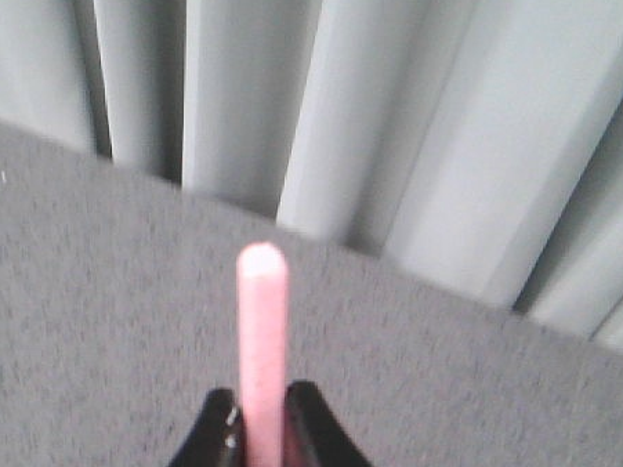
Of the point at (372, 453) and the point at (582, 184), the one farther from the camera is the point at (582, 184).
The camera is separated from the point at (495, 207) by 45.0cm.
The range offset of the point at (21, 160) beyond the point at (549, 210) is 8.7cm.
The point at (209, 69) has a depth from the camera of 47.5cm.
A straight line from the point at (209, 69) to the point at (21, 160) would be 17.6cm long.
